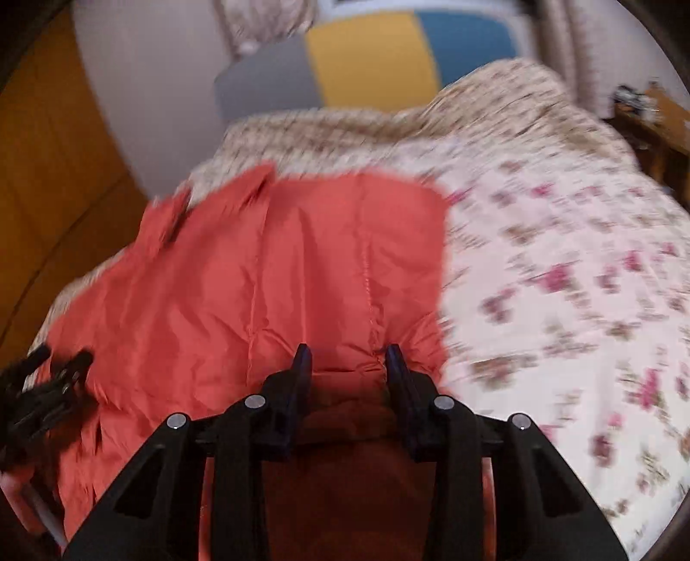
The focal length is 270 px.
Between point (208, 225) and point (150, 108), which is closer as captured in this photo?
point (208, 225)

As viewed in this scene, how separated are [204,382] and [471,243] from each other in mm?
203

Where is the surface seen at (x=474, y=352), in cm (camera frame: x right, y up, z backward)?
(7.2, -3.5, -13.1)

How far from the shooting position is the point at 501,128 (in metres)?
0.622

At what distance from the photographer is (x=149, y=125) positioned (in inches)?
38.89

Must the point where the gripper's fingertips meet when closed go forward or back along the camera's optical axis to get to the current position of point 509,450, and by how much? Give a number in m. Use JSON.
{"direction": "back", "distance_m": 0.074}

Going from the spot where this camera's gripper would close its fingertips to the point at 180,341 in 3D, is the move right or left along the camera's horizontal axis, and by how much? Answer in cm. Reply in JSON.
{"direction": "left", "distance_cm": 10.5}

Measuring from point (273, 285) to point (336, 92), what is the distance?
818 mm

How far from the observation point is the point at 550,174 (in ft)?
0.708

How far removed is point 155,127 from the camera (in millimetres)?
1002

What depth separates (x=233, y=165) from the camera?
0.712 meters

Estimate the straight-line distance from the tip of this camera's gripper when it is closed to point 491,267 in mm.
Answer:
120

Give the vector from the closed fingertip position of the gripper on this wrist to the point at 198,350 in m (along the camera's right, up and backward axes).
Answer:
(-0.088, 0.000, -0.008)

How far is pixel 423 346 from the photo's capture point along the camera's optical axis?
12.2 cm

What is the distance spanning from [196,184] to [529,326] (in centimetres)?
77.0

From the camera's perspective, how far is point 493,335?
0.134 metres

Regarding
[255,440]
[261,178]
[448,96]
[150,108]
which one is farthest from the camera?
[150,108]

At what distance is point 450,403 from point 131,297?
263 millimetres

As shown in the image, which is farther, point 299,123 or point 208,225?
point 299,123

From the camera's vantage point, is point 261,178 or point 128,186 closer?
point 261,178

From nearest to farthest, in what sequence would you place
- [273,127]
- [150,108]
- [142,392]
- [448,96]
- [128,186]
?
1. [142,392]
2. [448,96]
3. [273,127]
4. [150,108]
5. [128,186]

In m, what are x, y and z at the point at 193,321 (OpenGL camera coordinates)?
(-0.098, -0.020, -0.151)

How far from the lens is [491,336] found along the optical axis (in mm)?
134

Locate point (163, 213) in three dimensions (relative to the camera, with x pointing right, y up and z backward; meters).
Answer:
(-0.202, 0.085, -0.238)

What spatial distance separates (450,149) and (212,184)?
58.7 cm

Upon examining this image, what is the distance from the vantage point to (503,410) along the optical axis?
0.104 metres

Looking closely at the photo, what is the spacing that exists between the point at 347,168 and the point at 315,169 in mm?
81
